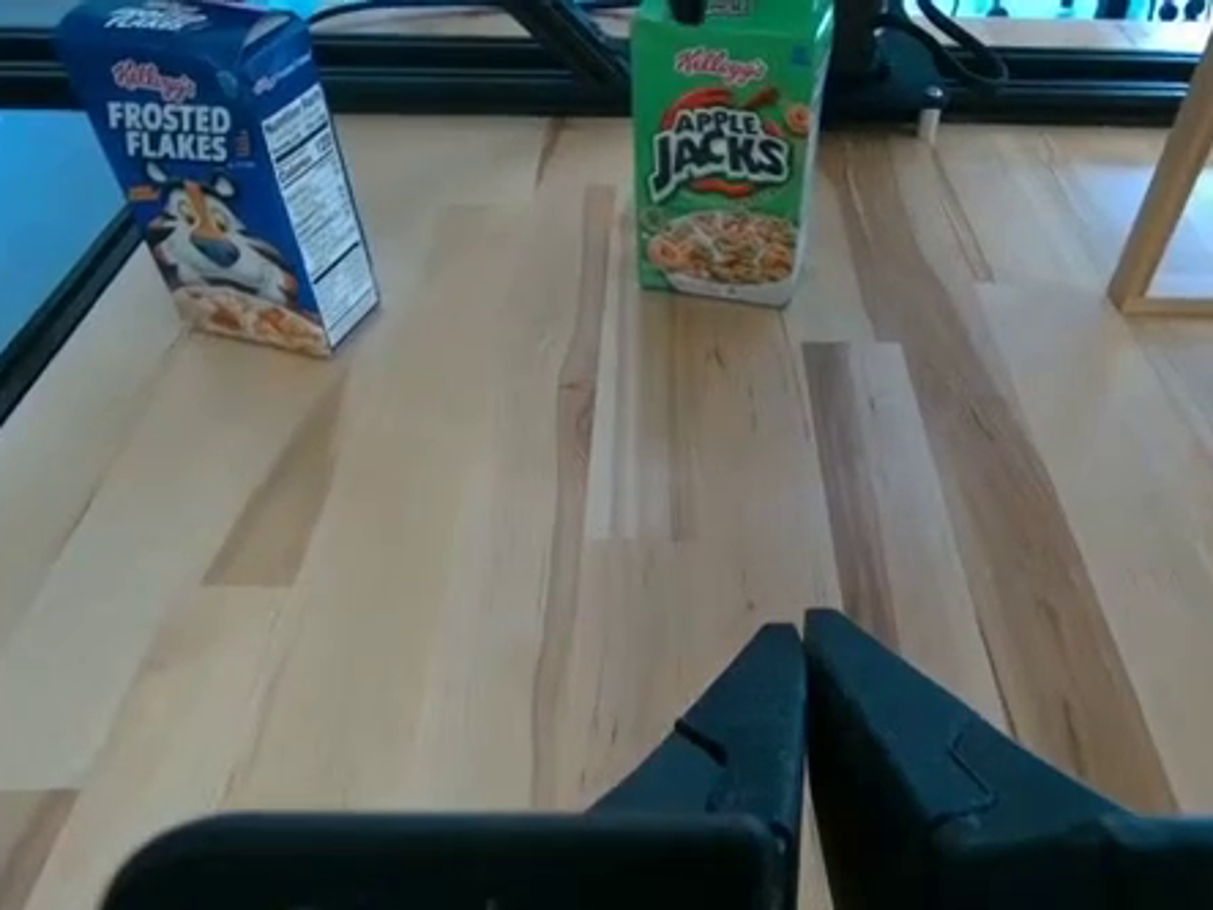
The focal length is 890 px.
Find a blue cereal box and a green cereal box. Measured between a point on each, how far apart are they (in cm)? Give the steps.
Blue cereal box: pixel (198, 86), depth ≈ 29.8 cm
Green cereal box: pixel (725, 69), depth ≈ 33.9 cm
Offset in the image plane ≈ 18.1 cm
Depth offset = 33.9 - 29.8 = 4.1 cm
Straight-line distance = √(offset in the image plane² + depth offset²) = √(18.1² + 4.1²) = 18.6 cm
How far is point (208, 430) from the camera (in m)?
0.343
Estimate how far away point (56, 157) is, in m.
0.482
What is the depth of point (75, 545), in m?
0.302
